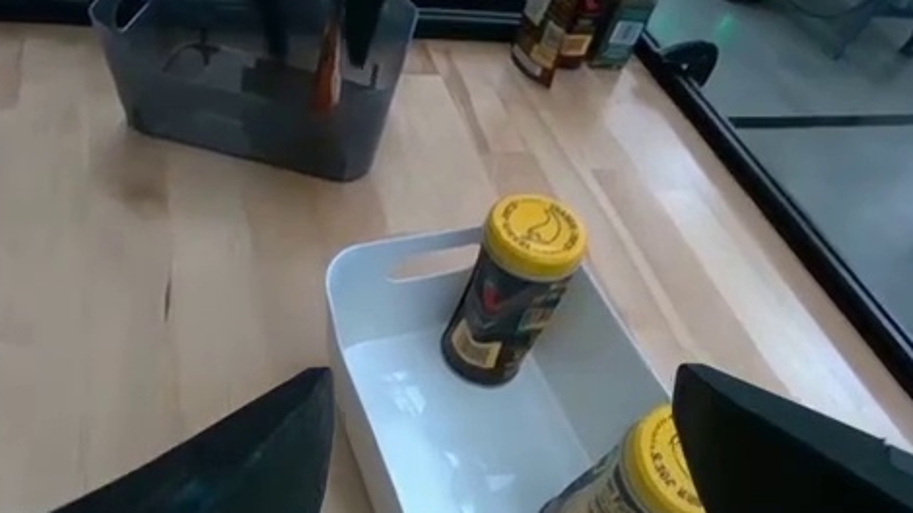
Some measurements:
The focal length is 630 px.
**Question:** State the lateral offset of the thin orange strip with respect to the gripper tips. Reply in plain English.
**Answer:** Roughly 0.081 m to the left for the thin orange strip.

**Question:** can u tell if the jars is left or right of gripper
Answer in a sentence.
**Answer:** I'm going with right.

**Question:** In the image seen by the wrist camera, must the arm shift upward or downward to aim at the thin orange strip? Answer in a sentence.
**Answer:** Go up.

